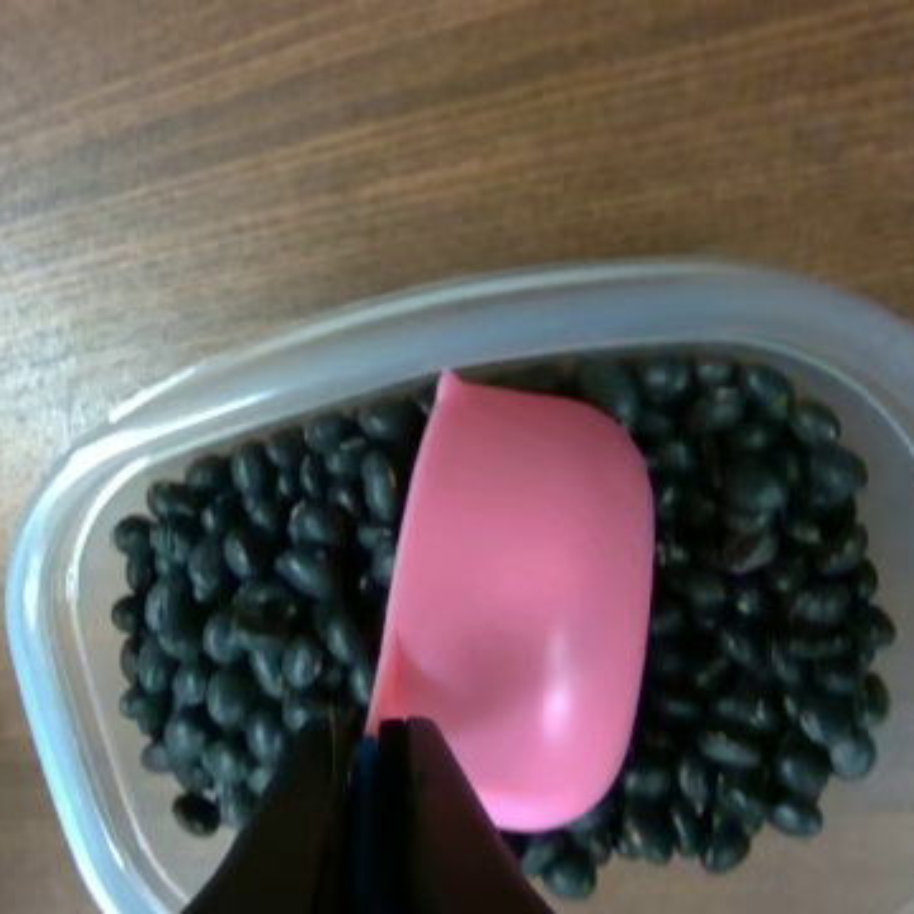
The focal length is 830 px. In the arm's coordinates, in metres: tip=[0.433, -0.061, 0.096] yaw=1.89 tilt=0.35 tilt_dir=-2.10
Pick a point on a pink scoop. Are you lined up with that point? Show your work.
Pink scoop: at (519, 605)
Where the gripper would land: (402, 692)
Offset right in the image ≈ 0.014 m
Offset up in the image ≈ 0.011 m
Image right, in the arm's axes = (cos(yaw), sin(yaw)) = (cos(1.89), sin(1.89)) = (-0.314, 0.949)
Image up, in the arm's axes = (-sin(yaw), cos(yaw)) = (-0.949, -0.314)
Move = offset right × image right + offset up × image up = 0.014 × (-0.314, 0.949) + 0.011 × (-0.949, -0.314) = (-0.015, 0.010) m
Target = tip + move = (0.433, -0.061) + (-0.015, 0.010) = (0.418, -0.051) m
Length of the move = √((-0.015)² + 0.010²) = 0.018 m
Lined up (within 0.02 m)? 0.018 < 0.02, so yes
